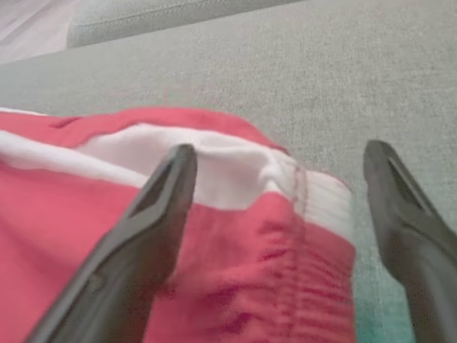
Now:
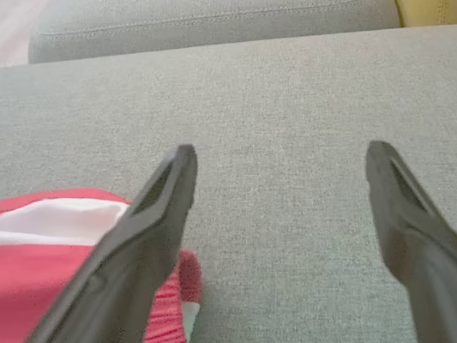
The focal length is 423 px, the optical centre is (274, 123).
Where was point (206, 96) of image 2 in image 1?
[254, 51]
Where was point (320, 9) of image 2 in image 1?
out of view
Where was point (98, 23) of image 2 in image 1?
[134, 8]
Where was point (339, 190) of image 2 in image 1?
[455, 142]
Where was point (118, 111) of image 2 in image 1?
[150, 76]
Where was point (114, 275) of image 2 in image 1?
on the gripper
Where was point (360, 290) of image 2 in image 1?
out of view
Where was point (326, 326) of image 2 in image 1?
out of view
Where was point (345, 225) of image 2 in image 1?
out of view
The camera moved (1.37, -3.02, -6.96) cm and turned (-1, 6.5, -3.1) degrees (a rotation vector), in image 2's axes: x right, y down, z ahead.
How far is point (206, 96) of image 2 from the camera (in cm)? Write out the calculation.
Match in image 1: (254, 51)
Lens distortion: small
Corrected for the turn = (254, 51) rotated by (1, -6.5, 3.1) degrees = (210, 40)
Shift in y = 40 − 96 = -56 px
Pixels from centre = 40 − 123 = -83 px
Depth = (focal length × move down − pixels from centre × move ahead) ÷ shift = (423 × (-3.02) − (-83) × (-6.96)) ÷ (-56) = (-1277.46 − 577.68) ÷ (-56) = -1855.14 ÷ (-56) = 33.1 cm
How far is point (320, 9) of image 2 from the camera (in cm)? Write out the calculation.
Match in image 1: out of view, so can't triangulate
Depth by eye ≈ 57.3 cm
